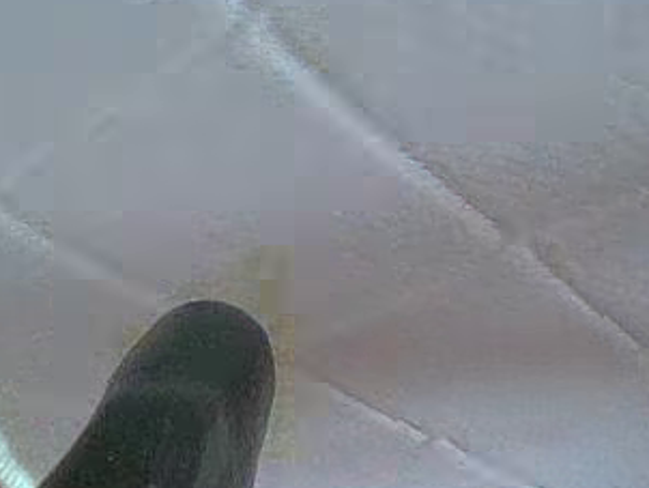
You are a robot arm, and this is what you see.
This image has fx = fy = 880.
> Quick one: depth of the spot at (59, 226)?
Close to 25.0 centimeters.
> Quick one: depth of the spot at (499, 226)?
Close to 24.0 centimeters.
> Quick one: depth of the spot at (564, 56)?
Close to 19.0 centimeters.
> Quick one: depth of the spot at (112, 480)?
Close to 6.7 centimeters.
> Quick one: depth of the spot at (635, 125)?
Close to 20.5 centimeters.
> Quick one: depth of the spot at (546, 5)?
Close to 17.9 centimeters.
